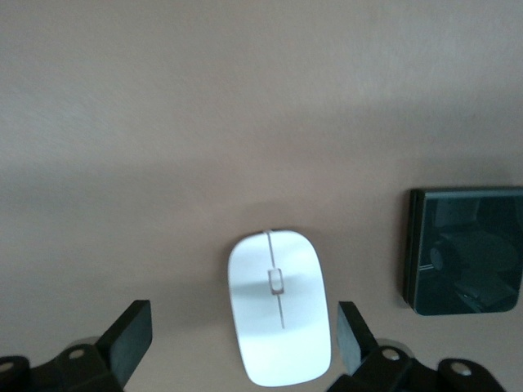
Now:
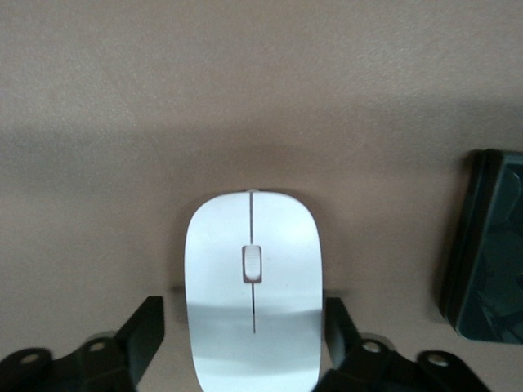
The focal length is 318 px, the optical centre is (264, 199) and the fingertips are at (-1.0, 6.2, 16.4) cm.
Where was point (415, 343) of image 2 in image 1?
[390, 325]
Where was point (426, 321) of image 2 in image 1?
[396, 308]
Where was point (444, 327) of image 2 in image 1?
[408, 310]
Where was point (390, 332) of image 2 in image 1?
[373, 319]
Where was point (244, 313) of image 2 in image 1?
[274, 315]
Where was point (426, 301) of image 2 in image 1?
[393, 294]
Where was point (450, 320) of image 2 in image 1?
[410, 305]
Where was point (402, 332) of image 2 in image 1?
[380, 318]
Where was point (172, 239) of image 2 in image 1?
[213, 266]
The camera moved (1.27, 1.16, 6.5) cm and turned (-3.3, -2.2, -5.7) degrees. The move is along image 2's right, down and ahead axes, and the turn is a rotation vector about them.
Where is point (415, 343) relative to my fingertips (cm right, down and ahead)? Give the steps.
Same point in image 1: (390, 325)
Lens distortion: small
With the camera's turn undone = (390, 325) rotated by (3.3, 2.2, 5.7) degrees = (389, 318)
Disparity in x = 389 - 415 = -26 px
Pixels from centre = 389 - 264 = 125 px
Depth = (focal length * move right - pixels from centre * move ahead) / disparity = (318 * 1.27 - 125 * 6.5) / (-26) = (403.86 - 812.5) / (-26) = -408.64 / (-26) = 15.7 cm
Right of the camera ~ 7.6 cm
Down from the camera ~ 7.2 cm
Offset = (right, down, depth) - fingertips = (7.6, 7.2, 15.7) - (-1.0, 6.2, 16.4) = (8.6, 1.0, -0.7) cm
If I closed now, would that point be between the fingertips? no
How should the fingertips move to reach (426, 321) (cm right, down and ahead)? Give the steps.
Same point in image 1: (396, 308)
Lens distortion: small
With the camera's turn undone = (396, 308) rotated by (3.3, 2.2, 5.7) degrees = (397, 303)
Disparity in x = 397 - 426 = -29 px
Pixels from centre = 397 - 264 = 133 px
Depth = (focal length * move right - pixels from centre * move ahead) / disparity = (318 * 1.27 - 133 * 6.5) / (-29) = (403.86 - 864.5) / (-29) = -460.64 / (-29) = 15.9 cm
Right of the camera = (x - centre x) * depth / focal length = (426 - 264) * 15.9 / 318 = 8.1 cm
Down from the camera = (y - centre y) * depth / focal length = (321 - 199) * 15.9 / 318 = 6.1 cm
Offset = (right, down, depth) - fingertips = (8.1, 6.1, 15.9) - (-1.0, 6.2, 16.4) = (9.1, -0.1, -0.5) cm
If I closed now, would that point be between the fingertips? no
